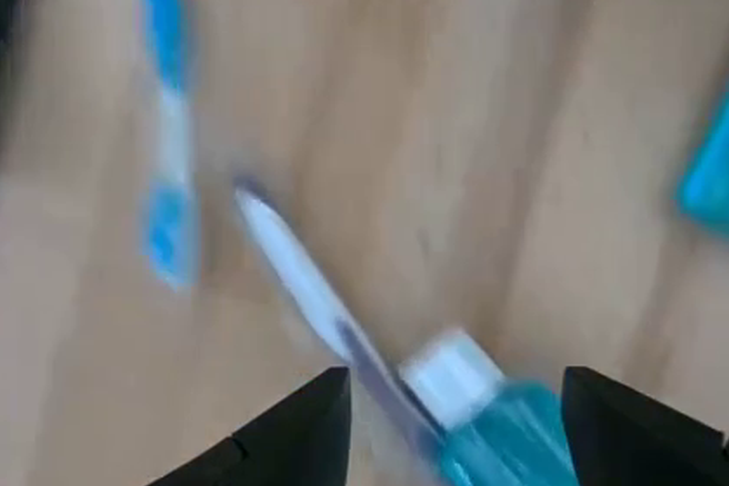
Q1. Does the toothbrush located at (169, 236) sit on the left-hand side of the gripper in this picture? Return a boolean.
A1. true

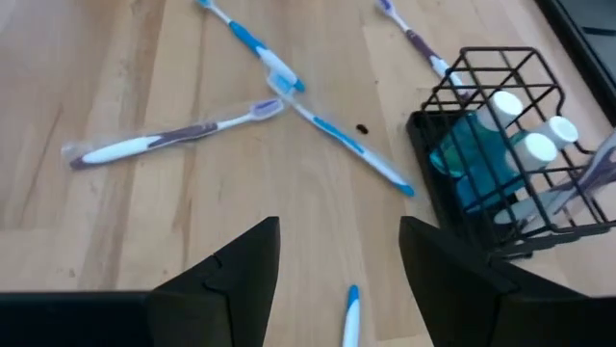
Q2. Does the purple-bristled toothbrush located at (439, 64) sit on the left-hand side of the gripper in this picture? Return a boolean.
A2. false

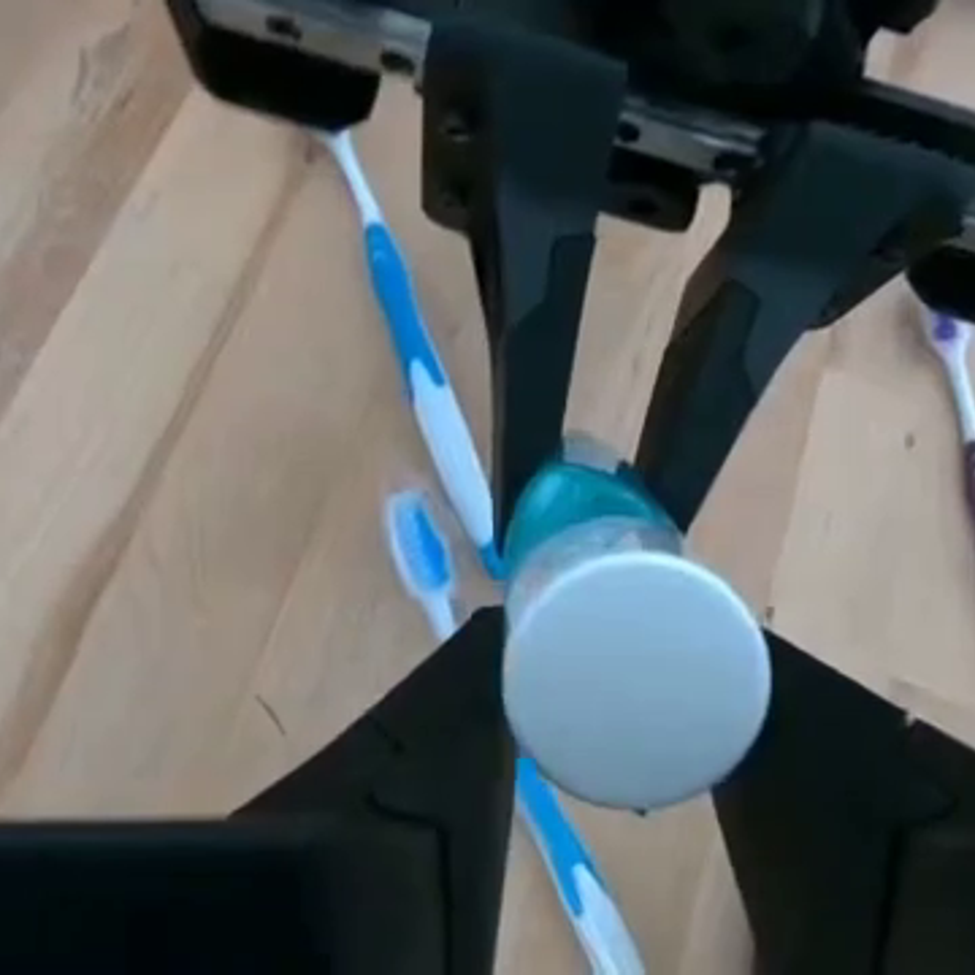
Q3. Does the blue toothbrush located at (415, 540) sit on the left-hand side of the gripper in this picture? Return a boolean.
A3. true

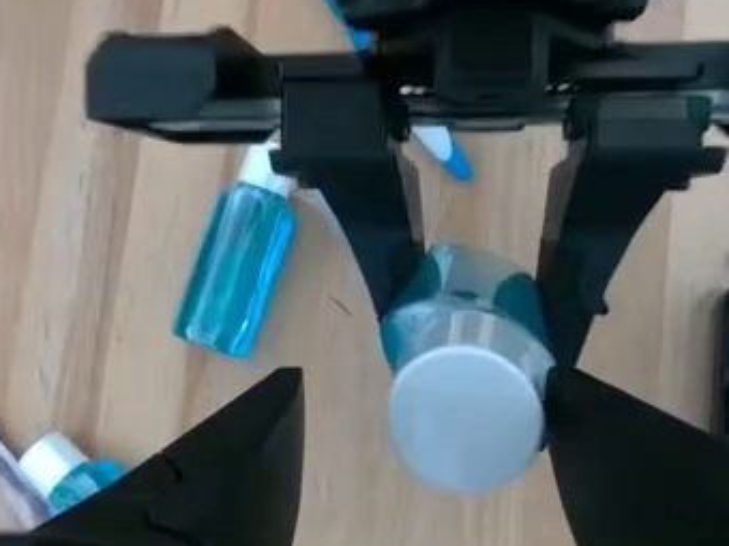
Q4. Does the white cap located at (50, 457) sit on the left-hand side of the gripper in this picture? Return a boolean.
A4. true

